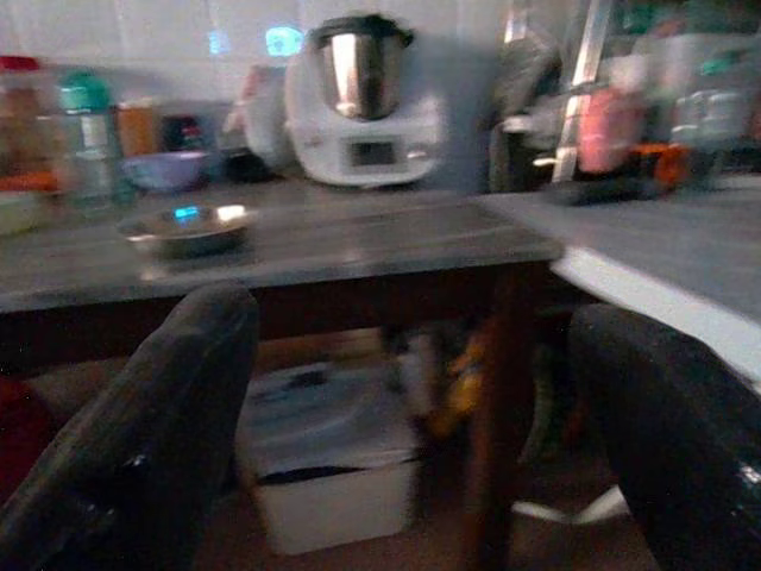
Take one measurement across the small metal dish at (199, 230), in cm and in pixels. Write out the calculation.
Actual span ≈ 13.2 cm
Opposite edges: (127, 239), (249, 224)
Span in the image = √((249 − 127)² + (239 − 224)²) = 123 px
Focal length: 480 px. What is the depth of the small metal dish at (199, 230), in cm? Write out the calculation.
Depth = focal length × actual span / span in the image = 480 × 13.2 / 123 = 51.5 cm
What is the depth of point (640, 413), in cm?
7.6
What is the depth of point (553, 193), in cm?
77.5
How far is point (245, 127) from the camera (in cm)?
101.2
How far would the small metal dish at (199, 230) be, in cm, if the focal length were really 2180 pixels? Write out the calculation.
Depth = focal length × actual span / span in the image = 2180 × 13.2 / 123 = 234.0 cm
